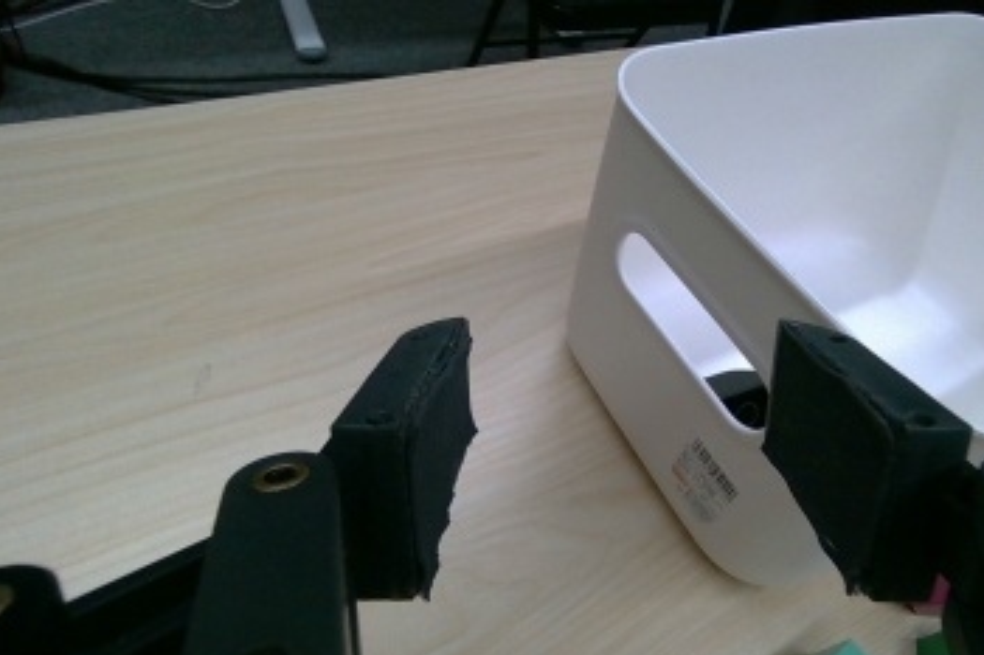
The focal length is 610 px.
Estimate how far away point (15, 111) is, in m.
1.240
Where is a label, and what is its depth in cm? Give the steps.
Position in the image: (704, 484)
Opposite edges: (680, 454), (721, 508)
Size in pixels = sqrt((721 - 680)**2 + (508 - 454)**2) = 68 px
Physical size ~ 2.5 cm
Depth = focal length * physical size / size in pixels = 610 * 2.5 / 68 = 22.4 cm
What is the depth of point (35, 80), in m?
1.309
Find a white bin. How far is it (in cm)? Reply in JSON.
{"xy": [805, 195], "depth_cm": 36.2}
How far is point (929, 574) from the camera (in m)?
0.074
